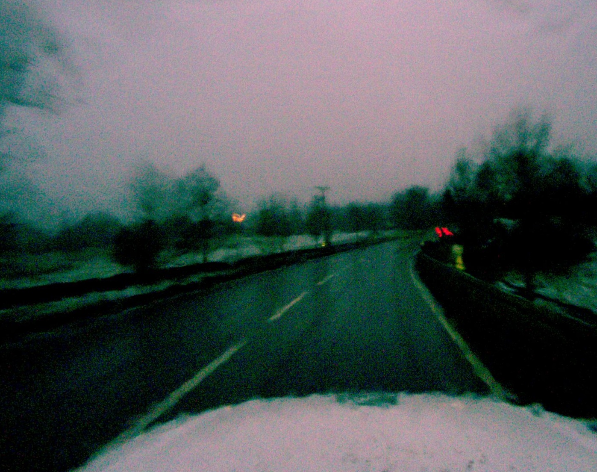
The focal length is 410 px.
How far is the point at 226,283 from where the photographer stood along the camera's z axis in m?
14.8

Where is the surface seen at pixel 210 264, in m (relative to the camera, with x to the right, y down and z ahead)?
(-3.08, 1.01, 15.78)

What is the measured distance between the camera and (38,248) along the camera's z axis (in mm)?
8303

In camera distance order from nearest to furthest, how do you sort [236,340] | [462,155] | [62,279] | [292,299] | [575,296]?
[236,340] → [62,279] → [292,299] → [575,296] → [462,155]

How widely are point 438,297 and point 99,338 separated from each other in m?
7.54

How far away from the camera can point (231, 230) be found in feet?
189

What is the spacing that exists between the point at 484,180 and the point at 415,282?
20.9ft

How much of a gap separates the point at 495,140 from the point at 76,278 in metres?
16.0

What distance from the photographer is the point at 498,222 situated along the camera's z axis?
18.5 meters

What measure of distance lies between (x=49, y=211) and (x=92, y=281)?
64.7 feet

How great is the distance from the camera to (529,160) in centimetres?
1710

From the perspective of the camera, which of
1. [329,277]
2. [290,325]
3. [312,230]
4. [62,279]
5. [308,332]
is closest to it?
[308,332]

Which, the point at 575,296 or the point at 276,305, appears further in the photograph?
the point at 575,296

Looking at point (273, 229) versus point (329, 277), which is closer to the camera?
point (329, 277)

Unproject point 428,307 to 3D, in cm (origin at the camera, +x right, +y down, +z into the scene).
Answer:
(296, 160, 903)

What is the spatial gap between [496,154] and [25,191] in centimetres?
2378

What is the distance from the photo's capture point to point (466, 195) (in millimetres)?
33583

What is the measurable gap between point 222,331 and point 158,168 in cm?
1734

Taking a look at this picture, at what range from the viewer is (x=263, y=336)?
6738mm

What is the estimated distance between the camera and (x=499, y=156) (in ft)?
60.8

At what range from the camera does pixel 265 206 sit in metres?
36.3

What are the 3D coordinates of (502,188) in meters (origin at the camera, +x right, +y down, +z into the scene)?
(8.96, -2.07, 17.03)
